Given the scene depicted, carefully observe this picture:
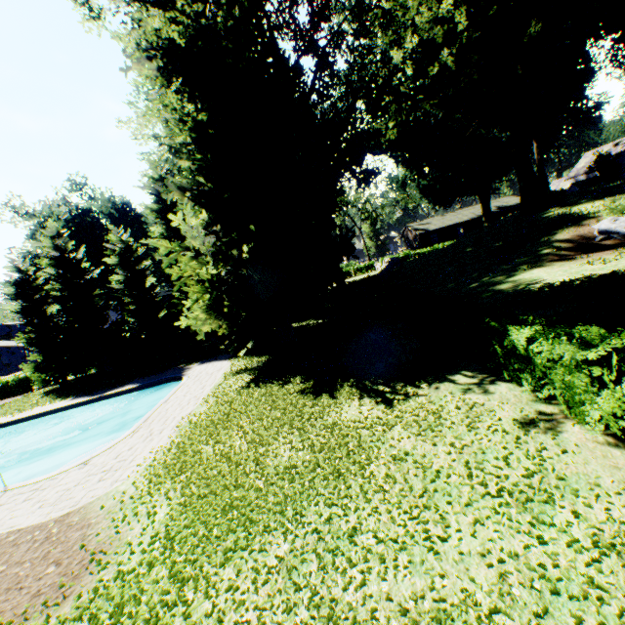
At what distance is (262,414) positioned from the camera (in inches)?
433

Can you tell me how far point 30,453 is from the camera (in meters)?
21.5

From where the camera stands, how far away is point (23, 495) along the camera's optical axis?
1016 cm

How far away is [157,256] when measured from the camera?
26688 millimetres

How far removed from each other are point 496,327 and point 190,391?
46.8 ft

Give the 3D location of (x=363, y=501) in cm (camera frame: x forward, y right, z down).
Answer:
(599, 98, 362)

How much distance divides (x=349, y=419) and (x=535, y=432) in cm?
449

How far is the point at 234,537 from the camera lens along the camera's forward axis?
609 centimetres

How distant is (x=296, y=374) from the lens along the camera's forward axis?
14234 millimetres

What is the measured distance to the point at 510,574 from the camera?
13.7 ft

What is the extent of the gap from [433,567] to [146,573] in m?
5.05

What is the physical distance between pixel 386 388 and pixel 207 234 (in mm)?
11011

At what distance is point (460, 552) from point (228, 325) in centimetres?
1532

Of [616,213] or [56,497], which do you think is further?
[616,213]

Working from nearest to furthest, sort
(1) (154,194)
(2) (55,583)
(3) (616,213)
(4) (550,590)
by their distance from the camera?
1. (4) (550,590)
2. (2) (55,583)
3. (3) (616,213)
4. (1) (154,194)

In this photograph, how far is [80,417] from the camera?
69.3ft

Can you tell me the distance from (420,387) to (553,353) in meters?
4.13

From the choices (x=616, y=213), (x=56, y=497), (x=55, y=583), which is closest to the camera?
(x=55, y=583)

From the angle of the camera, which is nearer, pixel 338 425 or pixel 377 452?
pixel 377 452

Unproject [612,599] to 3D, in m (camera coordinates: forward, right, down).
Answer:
(3.65, 3.51, 3.35)

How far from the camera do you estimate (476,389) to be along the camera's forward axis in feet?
29.2

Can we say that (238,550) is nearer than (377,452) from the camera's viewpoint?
Yes

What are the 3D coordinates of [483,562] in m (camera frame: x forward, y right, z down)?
(4.41, 2.42, 3.54)
